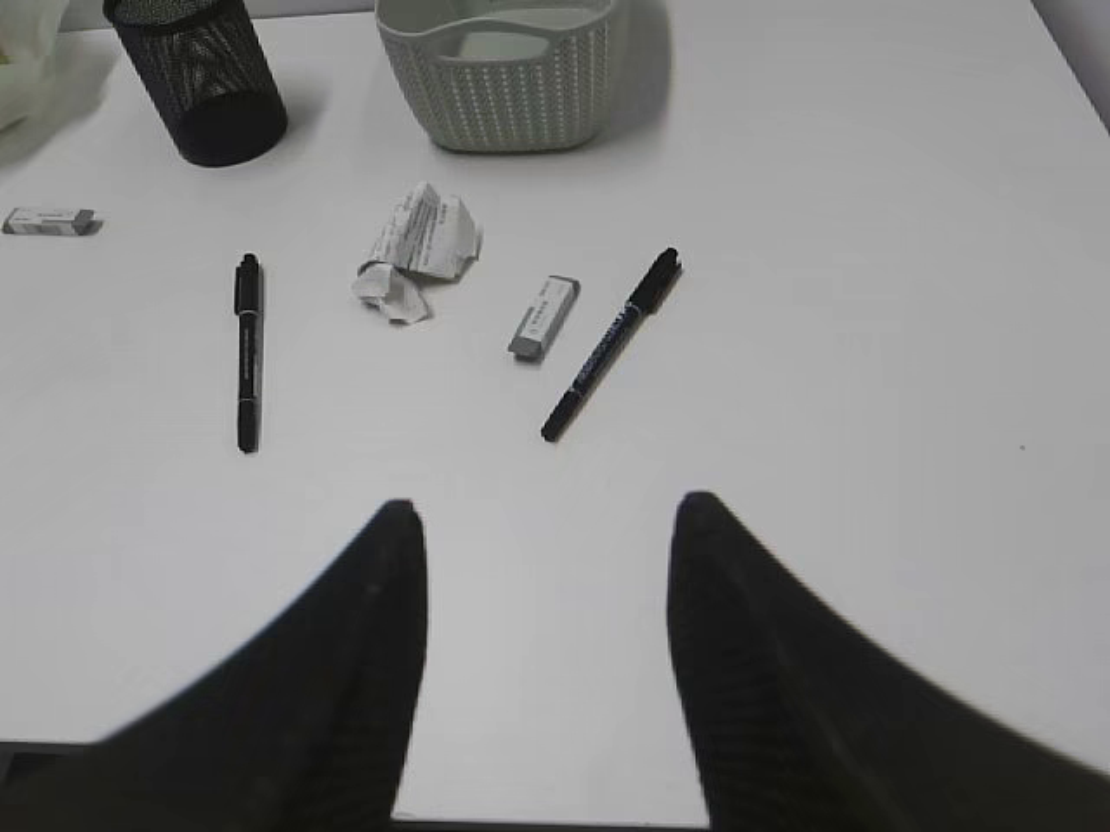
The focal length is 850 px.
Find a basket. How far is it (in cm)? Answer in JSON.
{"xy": [498, 77], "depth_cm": 48.8}
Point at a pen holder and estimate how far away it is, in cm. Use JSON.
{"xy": [195, 51], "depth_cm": 51.0}
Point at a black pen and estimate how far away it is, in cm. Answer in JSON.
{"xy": [661, 278], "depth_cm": 45.4}
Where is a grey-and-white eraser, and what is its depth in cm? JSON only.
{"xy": [25, 221], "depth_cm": 53.6}
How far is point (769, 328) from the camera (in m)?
0.437
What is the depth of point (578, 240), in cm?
49.2
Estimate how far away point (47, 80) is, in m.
0.635
